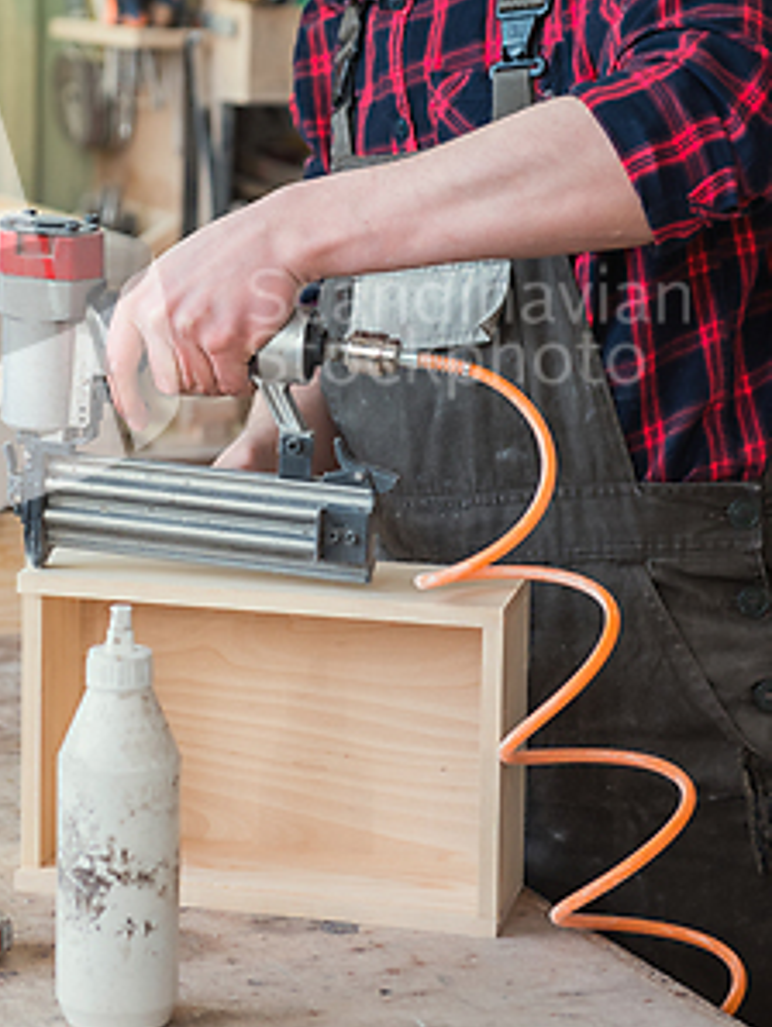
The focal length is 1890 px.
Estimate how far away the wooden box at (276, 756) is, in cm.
127.9
